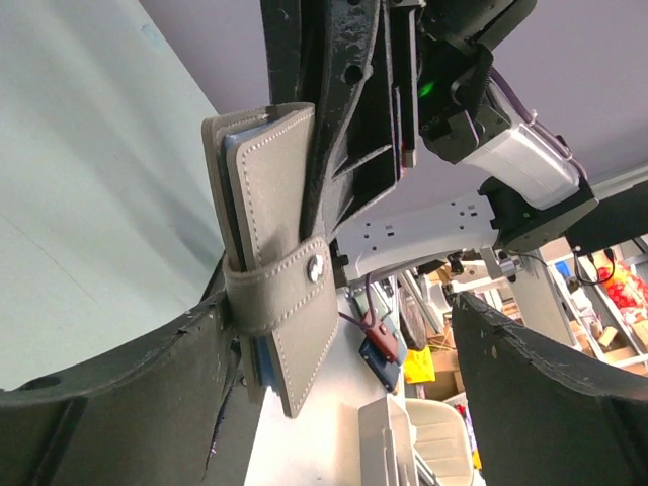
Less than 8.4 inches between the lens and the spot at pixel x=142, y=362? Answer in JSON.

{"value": true}

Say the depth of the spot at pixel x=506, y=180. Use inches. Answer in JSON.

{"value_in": 16.5}

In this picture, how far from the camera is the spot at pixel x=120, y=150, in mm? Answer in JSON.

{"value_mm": 498}

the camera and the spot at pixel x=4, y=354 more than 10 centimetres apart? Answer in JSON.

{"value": true}

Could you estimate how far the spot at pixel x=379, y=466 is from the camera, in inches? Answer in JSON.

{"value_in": 26.5}

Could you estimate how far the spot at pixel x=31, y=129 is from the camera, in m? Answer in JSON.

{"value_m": 0.405}

